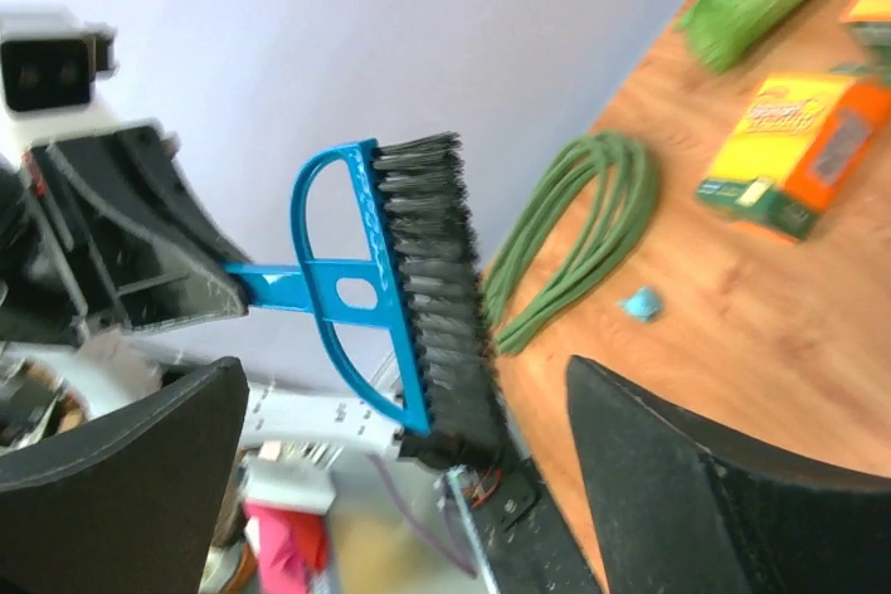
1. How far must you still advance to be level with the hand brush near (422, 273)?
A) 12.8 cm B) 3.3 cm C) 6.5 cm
B
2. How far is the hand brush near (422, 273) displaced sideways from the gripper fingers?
Right by 1.0 cm.
